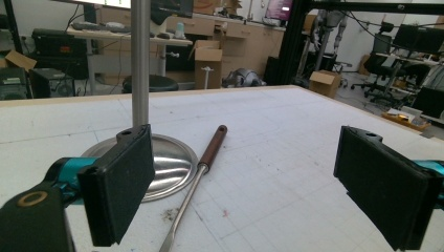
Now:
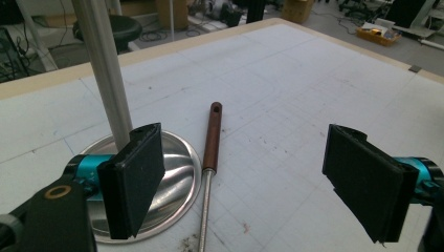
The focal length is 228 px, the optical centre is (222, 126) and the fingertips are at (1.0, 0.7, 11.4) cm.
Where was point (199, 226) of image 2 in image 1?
[182, 203]
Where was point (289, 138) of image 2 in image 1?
[284, 161]
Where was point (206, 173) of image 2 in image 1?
[200, 167]
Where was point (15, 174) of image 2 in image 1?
[51, 146]
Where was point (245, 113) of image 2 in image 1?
[247, 139]
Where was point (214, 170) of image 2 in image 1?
[207, 166]
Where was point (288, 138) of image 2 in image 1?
[283, 161]
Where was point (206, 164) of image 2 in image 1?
[202, 161]
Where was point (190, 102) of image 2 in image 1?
[201, 125]
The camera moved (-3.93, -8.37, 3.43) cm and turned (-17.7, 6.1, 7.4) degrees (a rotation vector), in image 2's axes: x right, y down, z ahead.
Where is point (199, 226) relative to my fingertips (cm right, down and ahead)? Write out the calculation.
In image 1: (182, 203)
Lens distortion: small
With the camera's turn undone = (182, 203) rotated by (17.7, -6.1, -7.4) degrees = (165, 137)
Disparity in y = 137 - 226 = -89 px
Pixels from centre = 137 - 126 = 11 px
Depth = (focal length * move down - pixels from centre * move ahead) / disparity = (228 * (-8.37) - 11 * 3.43) / (-89) = (-1908.36 - 37.73) / (-89) = -1946.09 / (-89) = 21.9 cm
Right of the camera = (x - centre x) * depth / focal length = (199 - 222) * 21.9 / 228 = -2.2 cm
Down from the camera = (y - centre y) * depth / focal length = (226 - 126) * 21.9 / 228 = 9.6 cm
Offset = (right, down, depth) - fingertips = (-2.2, 9.6, 21.9) - (1.0, 0.7, 11.4) = (-3.2, 8.9, 10.5) cm
Is that point where the fingertips would close? no
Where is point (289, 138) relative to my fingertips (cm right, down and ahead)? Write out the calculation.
In image 1: (284, 161)
Lens distortion: small
With the camera's turn undone = (284, 161) rotated by (17.7, -6.1, -7.4) degrees = (258, 84)
Disparity in y = 84 - 138 = -54 px
Pixels from centre = 84 - 126 = -42 px
Depth = (focal length * move down - pixels from centre * move ahead) / disparity = (228 * (-8.37) - (-42) * 3.43) / (-54) = (-1908.36 - (-144.06)) / (-54) = -1764.3 / (-54) = 32.7 cm
Right of the camera = (x - centre x) * depth / focal length = (289 - 222) * 32.7 / 228 = 9.6 cm
Down from the camera = (y - centre y) * depth / focal length = (138 - 126) * 32.7 / 228 = 1.7 cm
Offset = (right, down, depth) - fingertips = (9.6, 1.7, 32.7) - (1.0, 0.7, 11.4) = (8.6, 1.0, 21.3) cm
Is that point where the fingertips would close? no
